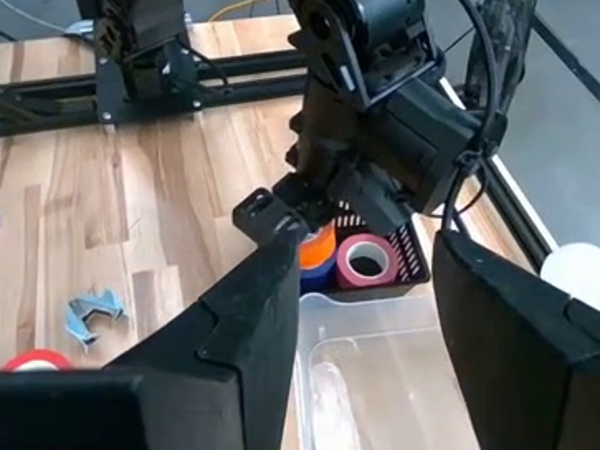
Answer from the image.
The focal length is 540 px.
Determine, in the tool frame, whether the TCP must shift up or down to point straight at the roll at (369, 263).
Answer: You'd move down.
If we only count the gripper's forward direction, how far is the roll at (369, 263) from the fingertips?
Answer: 374 millimetres along the approach axis.
